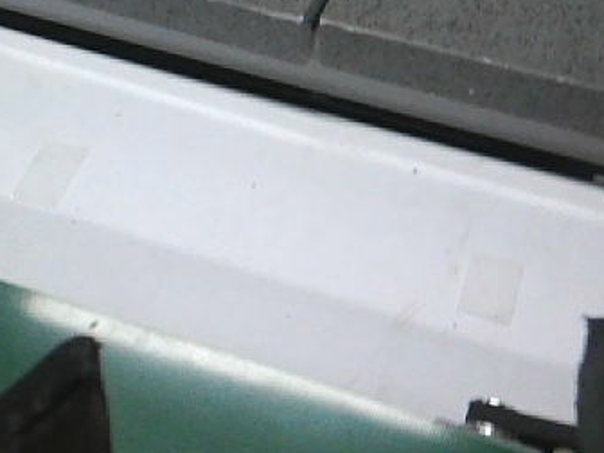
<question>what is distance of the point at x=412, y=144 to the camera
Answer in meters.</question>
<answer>0.550</answer>
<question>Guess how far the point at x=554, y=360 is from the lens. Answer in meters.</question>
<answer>0.470</answer>
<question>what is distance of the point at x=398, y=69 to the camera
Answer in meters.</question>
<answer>0.488</answer>
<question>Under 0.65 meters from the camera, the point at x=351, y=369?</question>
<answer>Yes.</answer>
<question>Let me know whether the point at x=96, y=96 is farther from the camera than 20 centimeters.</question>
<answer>Yes.</answer>
